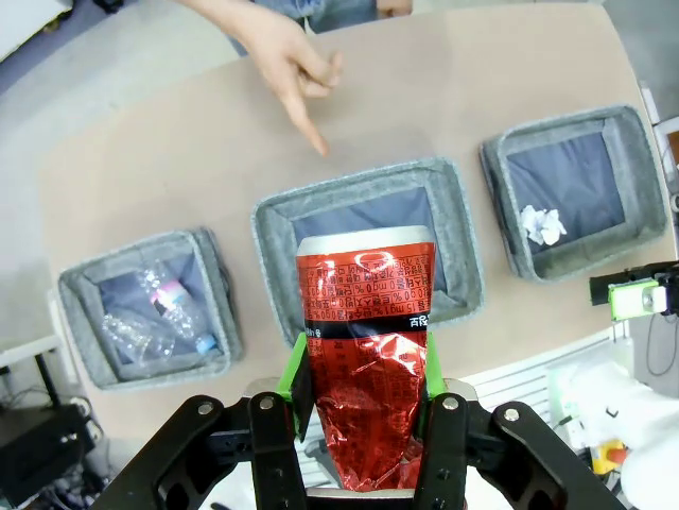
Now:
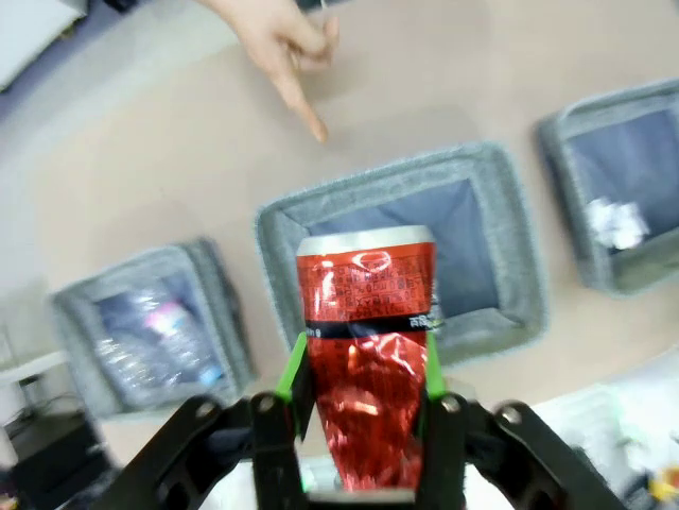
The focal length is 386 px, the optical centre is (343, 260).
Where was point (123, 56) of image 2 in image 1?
[106, 56]
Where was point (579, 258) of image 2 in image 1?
[512, 252]
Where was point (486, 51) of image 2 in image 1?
[445, 83]
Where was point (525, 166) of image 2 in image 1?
[471, 177]
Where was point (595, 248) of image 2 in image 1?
[527, 244]
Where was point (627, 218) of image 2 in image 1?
[554, 221]
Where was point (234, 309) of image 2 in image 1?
[227, 288]
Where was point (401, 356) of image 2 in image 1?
moved
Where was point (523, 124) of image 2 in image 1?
[471, 144]
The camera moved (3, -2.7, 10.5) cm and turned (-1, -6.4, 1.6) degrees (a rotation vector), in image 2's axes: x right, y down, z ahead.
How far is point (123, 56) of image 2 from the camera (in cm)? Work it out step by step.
In image 1: (106, 56)
Lens distortion: too large to triangulate
Depth ≈ 145.9 cm
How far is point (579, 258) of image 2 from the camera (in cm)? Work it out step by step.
In image 1: (512, 252)
Lens distortion: too large to triangulate
Depth ≈ 40.3 cm
